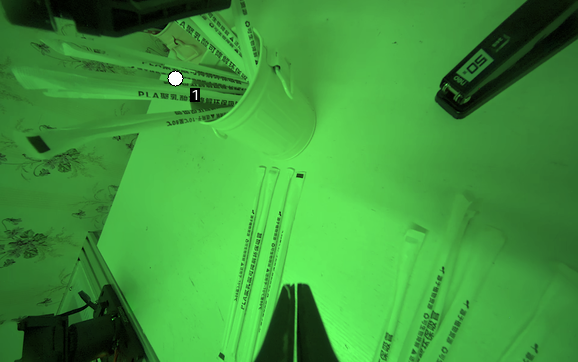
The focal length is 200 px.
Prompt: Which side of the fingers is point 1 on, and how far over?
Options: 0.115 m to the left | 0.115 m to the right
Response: 0.115 m to the left

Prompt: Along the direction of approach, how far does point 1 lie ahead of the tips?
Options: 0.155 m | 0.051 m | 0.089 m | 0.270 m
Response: 0.155 m

